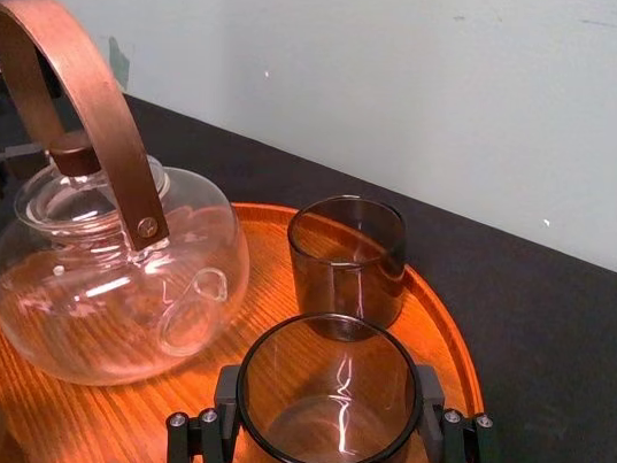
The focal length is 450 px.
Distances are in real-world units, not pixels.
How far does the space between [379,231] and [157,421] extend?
163 millimetres

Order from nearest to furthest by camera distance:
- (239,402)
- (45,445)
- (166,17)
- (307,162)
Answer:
1. (239,402)
2. (45,445)
3. (307,162)
4. (166,17)

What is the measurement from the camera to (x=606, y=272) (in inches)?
11.97

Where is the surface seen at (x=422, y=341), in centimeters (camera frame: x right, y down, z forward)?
(6.6, 6.4, 26.0)

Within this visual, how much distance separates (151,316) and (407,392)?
0.128m

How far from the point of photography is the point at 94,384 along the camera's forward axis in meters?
0.238

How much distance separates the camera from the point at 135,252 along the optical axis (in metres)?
0.217

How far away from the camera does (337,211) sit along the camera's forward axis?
0.284 meters

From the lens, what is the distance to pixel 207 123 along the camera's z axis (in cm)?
59.8

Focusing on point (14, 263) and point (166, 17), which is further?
point (166, 17)

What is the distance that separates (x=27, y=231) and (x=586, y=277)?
0.341m

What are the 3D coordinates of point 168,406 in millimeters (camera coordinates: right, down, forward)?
(-75, 94, 239)

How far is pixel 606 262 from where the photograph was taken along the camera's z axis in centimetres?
31.8

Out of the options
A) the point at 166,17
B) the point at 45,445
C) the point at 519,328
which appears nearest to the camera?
the point at 45,445

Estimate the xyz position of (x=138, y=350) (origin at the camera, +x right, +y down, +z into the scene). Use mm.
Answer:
(-86, 61, 227)

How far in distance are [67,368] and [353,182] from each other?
11.50 inches

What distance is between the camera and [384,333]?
0.603 feet

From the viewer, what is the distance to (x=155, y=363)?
0.234 m

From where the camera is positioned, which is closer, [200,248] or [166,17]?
[200,248]

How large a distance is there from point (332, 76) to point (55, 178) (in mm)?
264

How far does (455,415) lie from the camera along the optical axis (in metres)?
0.150

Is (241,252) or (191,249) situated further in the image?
(241,252)

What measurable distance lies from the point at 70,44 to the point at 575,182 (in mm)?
308
